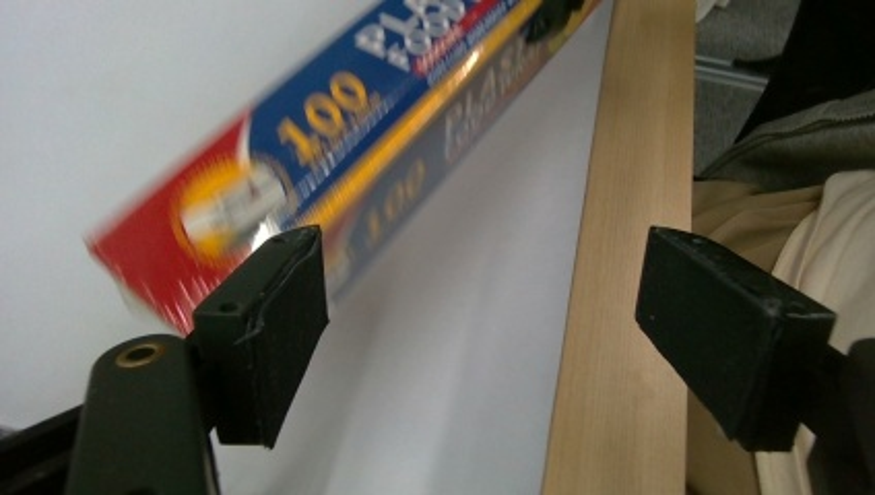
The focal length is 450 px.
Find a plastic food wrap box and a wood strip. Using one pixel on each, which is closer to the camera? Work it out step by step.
Plastic food wrap box: pixel (333, 157), depth ≈ 14.5 cm
Wood strip: pixel (618, 427), depth ≈ 23.9 cm
Comparison: 14.5 < 23.9
Closer: plastic food wrap box
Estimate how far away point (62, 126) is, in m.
0.29
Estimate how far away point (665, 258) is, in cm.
9.1
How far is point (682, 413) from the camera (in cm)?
24.2
